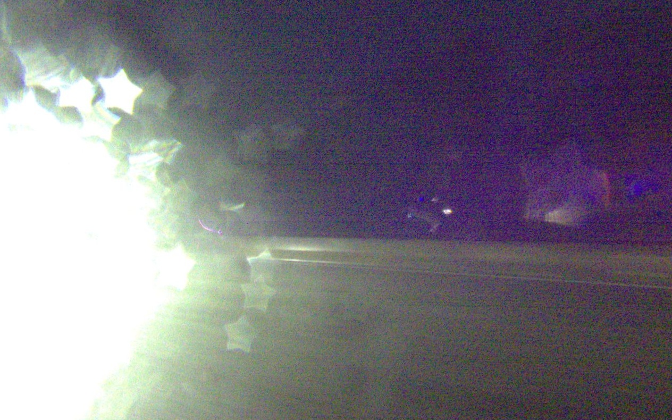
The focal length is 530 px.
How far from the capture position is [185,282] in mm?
12131

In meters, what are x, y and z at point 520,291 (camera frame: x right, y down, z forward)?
(3.47, 1.51, 10.53)

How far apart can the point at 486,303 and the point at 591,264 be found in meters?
4.86

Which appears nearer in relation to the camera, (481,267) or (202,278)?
(202,278)

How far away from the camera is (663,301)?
9266 millimetres

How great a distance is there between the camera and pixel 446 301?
31.3ft

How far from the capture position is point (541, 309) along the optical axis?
853 centimetres

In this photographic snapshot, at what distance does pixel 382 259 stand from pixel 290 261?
343 cm

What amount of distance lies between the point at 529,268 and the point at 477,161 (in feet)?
146

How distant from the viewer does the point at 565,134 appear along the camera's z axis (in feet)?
186

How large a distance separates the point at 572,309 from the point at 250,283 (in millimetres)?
6336

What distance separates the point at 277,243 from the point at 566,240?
8861mm

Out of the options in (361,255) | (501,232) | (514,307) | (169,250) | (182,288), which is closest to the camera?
(514,307)

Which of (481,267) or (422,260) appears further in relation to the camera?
(422,260)

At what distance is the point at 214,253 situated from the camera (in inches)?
783

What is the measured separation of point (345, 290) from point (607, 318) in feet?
15.1

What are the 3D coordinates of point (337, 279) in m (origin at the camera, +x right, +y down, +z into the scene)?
(0.01, 1.60, 12.64)

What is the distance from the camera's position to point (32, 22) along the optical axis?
4.01 ft

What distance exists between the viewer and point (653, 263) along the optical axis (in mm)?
12042

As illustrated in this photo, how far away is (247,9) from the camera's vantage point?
1.24m

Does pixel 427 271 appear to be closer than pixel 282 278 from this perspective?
No

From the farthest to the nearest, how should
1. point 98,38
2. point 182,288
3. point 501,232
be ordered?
1. point 501,232
2. point 182,288
3. point 98,38

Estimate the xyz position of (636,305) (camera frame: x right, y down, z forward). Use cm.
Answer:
(469, 148, 890)
